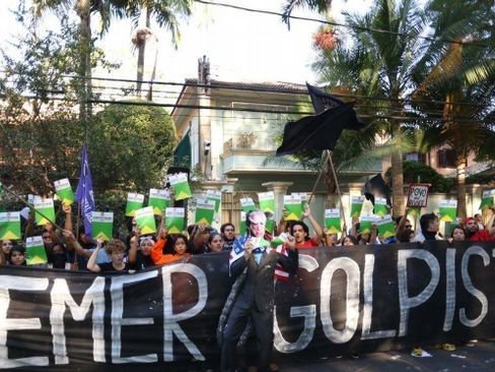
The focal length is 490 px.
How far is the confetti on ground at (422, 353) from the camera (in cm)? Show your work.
Edges: (410, 353), (431, 354)
True span: about 23.5 cm
Span in pixels = sqrt((431 - 410)^2 + (354 - 353)^2) = 21 px
Distance from the camera = focal length * true span / span in pixels = 490 * 23.5 / 21 = 548.3 cm
